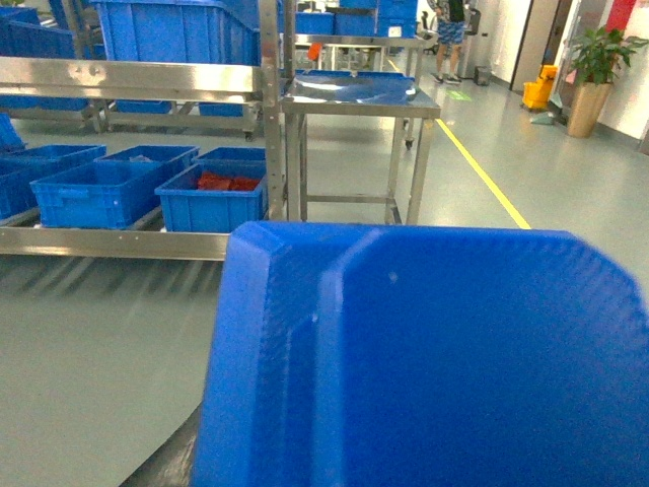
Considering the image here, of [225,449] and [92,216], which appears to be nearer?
[225,449]

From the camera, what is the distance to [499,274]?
0.065 m

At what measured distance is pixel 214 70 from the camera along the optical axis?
1151mm

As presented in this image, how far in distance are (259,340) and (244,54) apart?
4.934ft

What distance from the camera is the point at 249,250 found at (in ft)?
0.272

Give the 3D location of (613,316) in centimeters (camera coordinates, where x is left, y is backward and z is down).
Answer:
(-4.5, -6.6, 1.0)

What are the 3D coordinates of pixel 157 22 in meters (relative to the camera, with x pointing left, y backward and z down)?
(0.480, -1.108, -0.634)

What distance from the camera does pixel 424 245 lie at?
0.204ft

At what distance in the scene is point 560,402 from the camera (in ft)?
0.198

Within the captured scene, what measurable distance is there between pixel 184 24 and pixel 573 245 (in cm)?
129.4

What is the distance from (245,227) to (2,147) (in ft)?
8.522

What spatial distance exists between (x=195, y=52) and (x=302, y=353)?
1280 millimetres

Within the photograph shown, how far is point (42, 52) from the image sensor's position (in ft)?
5.626

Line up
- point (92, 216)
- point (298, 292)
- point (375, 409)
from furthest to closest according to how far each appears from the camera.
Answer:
point (92, 216), point (298, 292), point (375, 409)

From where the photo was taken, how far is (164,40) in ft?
3.693

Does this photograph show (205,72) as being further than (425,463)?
Yes

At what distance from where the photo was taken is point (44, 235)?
1436mm

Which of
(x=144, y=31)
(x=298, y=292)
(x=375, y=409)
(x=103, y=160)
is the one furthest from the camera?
(x=103, y=160)

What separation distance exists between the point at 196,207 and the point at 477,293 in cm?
146.3

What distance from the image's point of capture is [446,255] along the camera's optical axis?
63 mm

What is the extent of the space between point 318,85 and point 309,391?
5.855 feet

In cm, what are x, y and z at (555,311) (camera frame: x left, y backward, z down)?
(-3.5, -6.5, 0.9)

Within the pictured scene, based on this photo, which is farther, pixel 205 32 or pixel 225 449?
pixel 205 32
